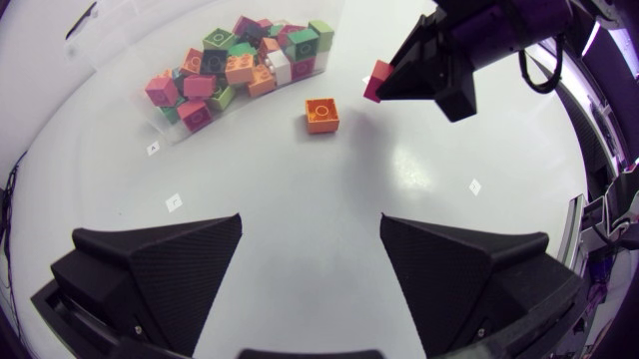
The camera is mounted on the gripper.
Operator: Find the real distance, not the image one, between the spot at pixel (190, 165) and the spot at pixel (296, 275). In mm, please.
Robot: About 160 millimeters.
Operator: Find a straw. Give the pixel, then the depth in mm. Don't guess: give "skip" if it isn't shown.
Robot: skip
